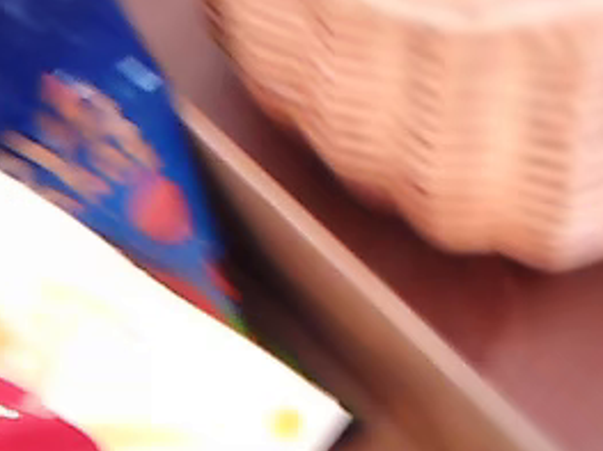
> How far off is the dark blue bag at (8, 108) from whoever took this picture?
about 268 mm
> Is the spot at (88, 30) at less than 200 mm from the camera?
no
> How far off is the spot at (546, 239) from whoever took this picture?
about 285 mm
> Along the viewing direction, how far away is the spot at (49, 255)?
about 252 mm
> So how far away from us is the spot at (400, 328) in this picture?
about 240 mm
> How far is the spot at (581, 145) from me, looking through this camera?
about 255 mm
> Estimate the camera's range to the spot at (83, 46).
about 270 mm
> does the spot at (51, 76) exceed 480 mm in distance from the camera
no
